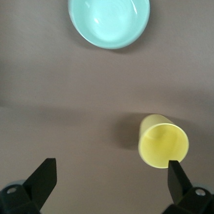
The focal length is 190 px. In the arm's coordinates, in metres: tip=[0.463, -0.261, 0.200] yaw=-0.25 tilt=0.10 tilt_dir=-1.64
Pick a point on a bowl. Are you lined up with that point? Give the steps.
Bowl: pixel (109, 12)
Spot straight below the gripper: (117, 111)
Offset right in the image: about -0.008 m
Offset up in the image: about 0.177 m
Image right, in the arm's axes = (cos(yaw), sin(yaw)) = (cos(-0.25), sin(-0.25)) = (0.969, -0.247)
Image up, in the arm's axes = (-sin(yaw), cos(yaw)) = (0.247, 0.969)
Move = offset right * image right + offset up * image up = -0.008 * (0.969, -0.247) + 0.177 * (0.247, 0.969) = (0.036, 0.173) m
Goal = tip + move = (0.463, -0.261) + (0.036, 0.173) = (0.499, -0.088) m
Length of the move = sqrt(0.036^2 + 0.173^2) = 0.177 m
Lined up (within 0.02 m)? 0.177 >= 0.02, so no
